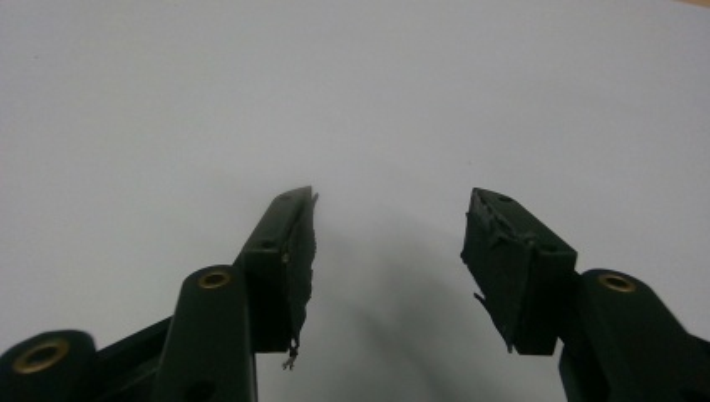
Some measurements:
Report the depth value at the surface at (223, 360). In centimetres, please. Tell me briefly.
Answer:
The surface at (223, 360) appears at a camera distance of 5.1 cm.
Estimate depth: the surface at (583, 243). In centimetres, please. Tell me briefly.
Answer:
Looking through the camera, the surface at (583, 243) is about 15.9 cm away.
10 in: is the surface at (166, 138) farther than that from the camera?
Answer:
nope
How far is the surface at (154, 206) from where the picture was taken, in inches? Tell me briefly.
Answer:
The distance between the lens and the surface at (154, 206) is 6.5 in.
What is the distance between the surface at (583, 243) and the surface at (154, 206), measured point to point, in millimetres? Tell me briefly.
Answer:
The surface at (154, 206) lies at a distance from the surface at (583, 243) of about 192 mm.
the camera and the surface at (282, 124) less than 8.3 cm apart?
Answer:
nope
